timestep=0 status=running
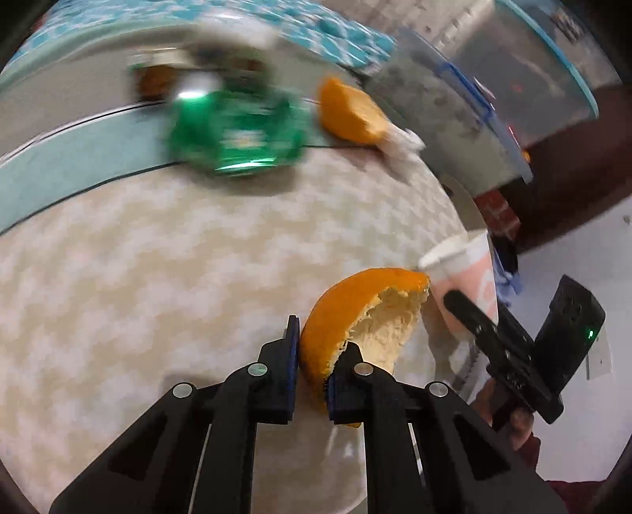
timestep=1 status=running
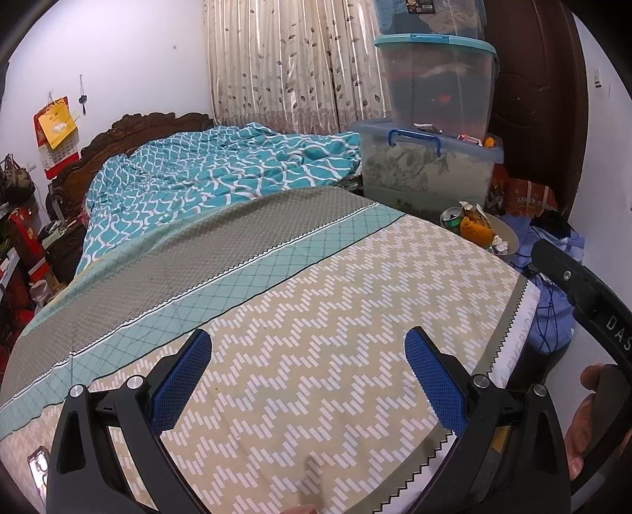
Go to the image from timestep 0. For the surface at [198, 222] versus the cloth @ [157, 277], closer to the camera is the cloth @ [157, 277].
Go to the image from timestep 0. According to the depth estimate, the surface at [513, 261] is 76.2cm from the camera.
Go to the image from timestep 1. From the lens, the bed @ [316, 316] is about 29.7cm away.
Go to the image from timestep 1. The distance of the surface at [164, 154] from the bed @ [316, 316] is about 198.7cm.
